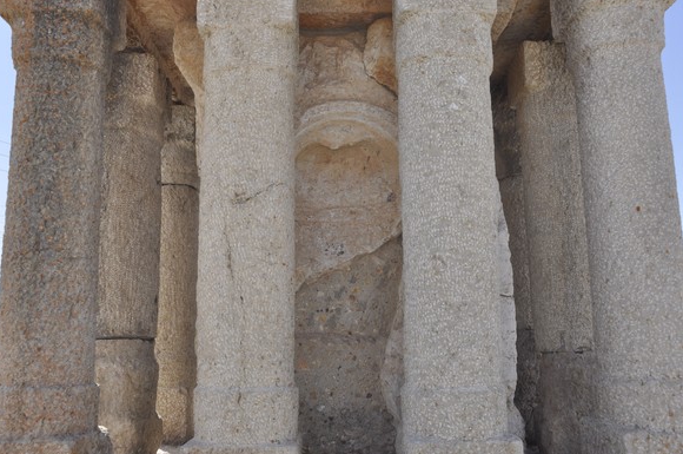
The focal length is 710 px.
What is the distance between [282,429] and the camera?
4724mm

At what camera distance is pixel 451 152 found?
485 centimetres

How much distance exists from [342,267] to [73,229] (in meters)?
2.24

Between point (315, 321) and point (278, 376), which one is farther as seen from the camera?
point (315, 321)

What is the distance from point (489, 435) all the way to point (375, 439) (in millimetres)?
1657

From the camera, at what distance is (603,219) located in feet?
16.9

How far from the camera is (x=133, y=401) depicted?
6.43 meters

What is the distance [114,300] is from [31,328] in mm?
1712

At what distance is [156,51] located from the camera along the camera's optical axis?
7295 millimetres

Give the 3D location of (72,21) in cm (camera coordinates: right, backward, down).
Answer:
(-206, -545, -157)

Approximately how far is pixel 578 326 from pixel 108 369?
13.7ft

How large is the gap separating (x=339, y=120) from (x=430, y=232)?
69.1 inches

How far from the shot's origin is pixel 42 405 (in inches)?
192

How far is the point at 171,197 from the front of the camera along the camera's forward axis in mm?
8254

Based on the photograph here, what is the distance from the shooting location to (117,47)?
5998 millimetres

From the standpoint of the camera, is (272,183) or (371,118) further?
(371,118)

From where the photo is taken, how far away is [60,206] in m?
5.19

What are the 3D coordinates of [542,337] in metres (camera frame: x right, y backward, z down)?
(1.82, -6.47, 1.00)

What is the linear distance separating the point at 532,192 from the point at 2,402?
4694 mm

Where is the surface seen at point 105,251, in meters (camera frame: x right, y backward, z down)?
(-2.22, -6.69, 0.23)
